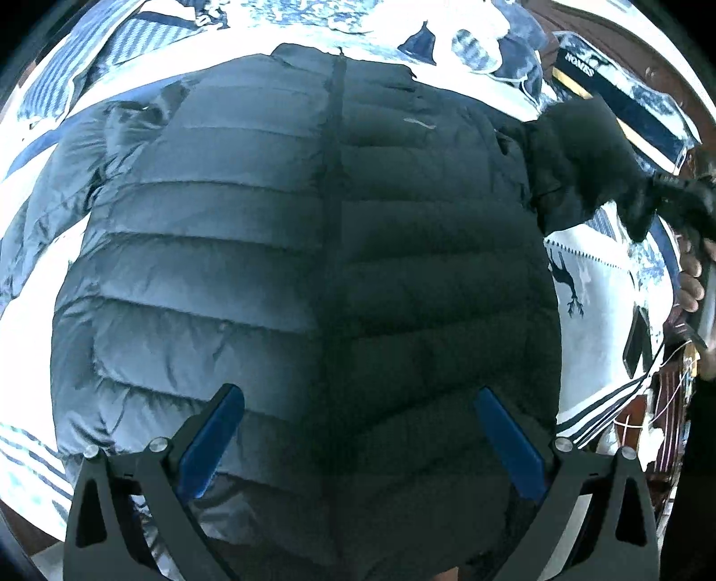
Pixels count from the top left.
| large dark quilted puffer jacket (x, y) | (313, 277) |
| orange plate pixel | Not visible. |
